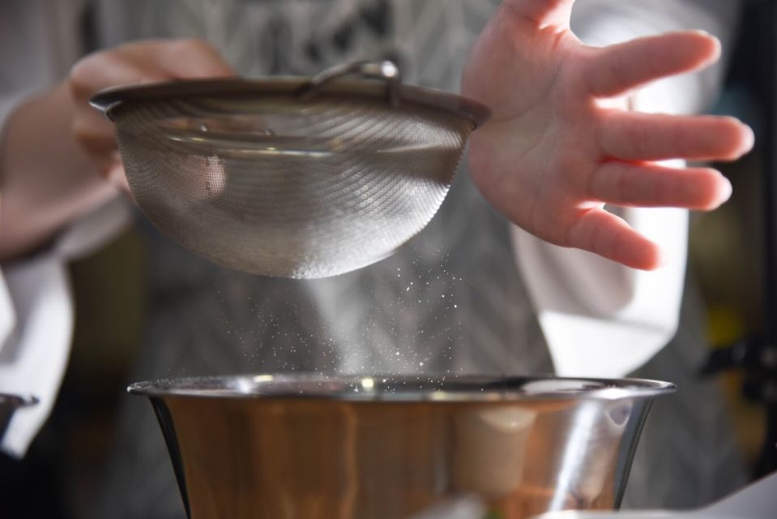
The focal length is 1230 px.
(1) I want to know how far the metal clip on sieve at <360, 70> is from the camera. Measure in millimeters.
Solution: about 519mm
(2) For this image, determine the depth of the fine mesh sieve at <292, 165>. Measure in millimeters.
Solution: about 644mm
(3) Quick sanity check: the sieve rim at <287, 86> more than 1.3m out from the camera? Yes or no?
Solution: no
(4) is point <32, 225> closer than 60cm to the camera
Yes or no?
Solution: no
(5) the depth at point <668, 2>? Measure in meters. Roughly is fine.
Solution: about 0.94m
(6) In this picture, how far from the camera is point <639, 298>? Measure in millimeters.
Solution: about 830mm
